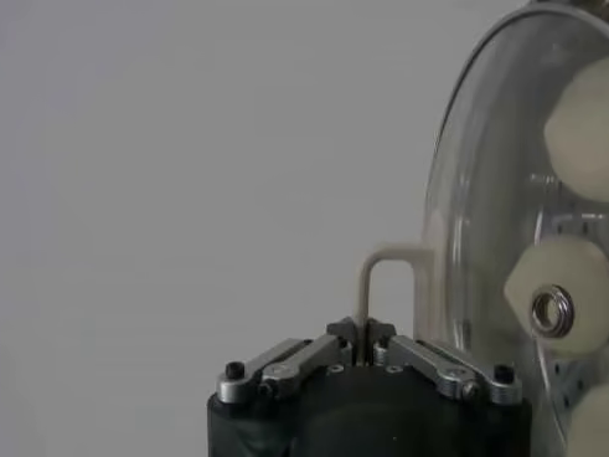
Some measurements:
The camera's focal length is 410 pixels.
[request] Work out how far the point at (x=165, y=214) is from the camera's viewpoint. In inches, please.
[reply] 19.6 inches
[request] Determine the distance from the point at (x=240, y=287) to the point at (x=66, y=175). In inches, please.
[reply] 9.8 inches
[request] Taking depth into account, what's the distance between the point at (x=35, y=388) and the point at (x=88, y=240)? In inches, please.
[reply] 7.4 inches
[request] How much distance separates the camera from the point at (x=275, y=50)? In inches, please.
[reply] 19.5 inches
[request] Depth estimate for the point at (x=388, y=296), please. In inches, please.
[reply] 18.8 inches
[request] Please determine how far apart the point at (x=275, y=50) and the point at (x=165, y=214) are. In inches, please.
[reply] 9.3 inches
